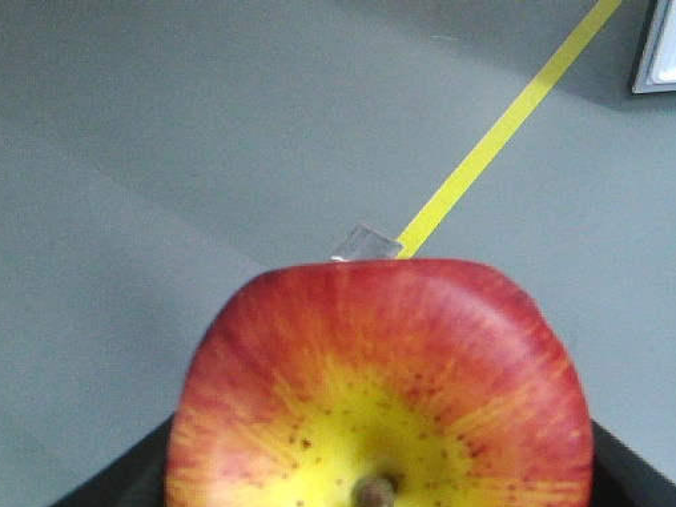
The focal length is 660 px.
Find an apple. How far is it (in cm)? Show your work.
Pixel: (379, 462)
Endpoints: (169, 449), (591, 449)
Size in pixels = 591 - 169 = 422 px
Real size ≈ 6.5 cm
Depth = focal length × real size / size in pixels = 660 × 6.5 / 422 = 10.2 cm
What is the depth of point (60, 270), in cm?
145.2
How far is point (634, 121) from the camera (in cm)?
151.6
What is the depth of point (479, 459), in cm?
10.1
